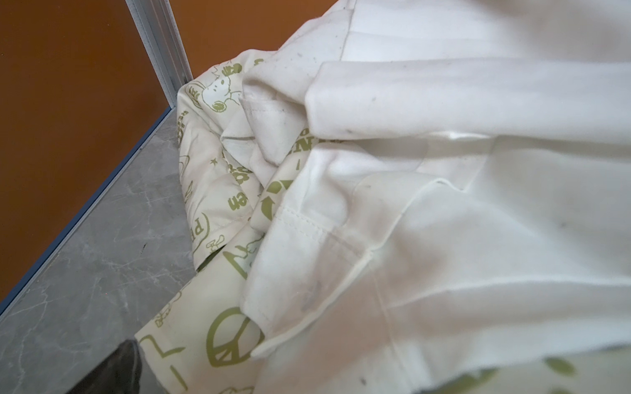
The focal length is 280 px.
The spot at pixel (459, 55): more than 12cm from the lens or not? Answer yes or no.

yes

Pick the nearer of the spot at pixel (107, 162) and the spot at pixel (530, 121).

The spot at pixel (107, 162) and the spot at pixel (530, 121) differ in depth, and the closer of them is the spot at pixel (530, 121).

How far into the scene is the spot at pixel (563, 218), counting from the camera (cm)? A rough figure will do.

The spot at pixel (563, 218) lies at roughly 9cm from the camera.

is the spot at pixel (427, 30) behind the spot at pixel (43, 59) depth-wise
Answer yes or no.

no

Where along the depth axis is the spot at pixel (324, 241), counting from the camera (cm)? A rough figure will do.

Seen from the camera, the spot at pixel (324, 241) lies at a depth of 11cm.

